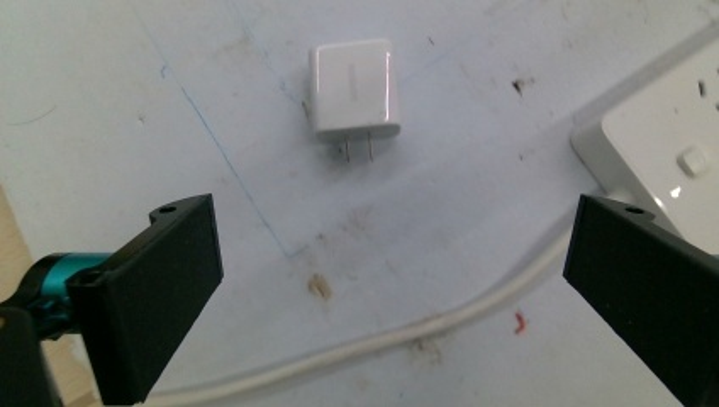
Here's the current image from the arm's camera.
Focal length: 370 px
From the lens, pixel (x=526, y=143) is about 21 cm away.
The distance separating pixel (x=80, y=363) and pixel (x=377, y=348) is roughly 17 cm.
The Euclidean distance from pixel (x=21, y=192) to pixel (x=239, y=390) measures 18 cm.
